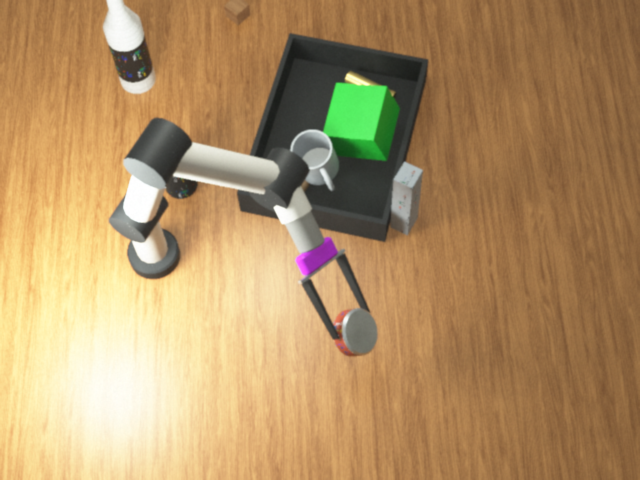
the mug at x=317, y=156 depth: 2.2 meters.
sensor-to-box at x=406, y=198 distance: 2.0 meters.
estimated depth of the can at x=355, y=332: 1.9 meters.
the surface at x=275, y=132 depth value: 2.3 meters.
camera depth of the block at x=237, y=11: 2.4 meters.
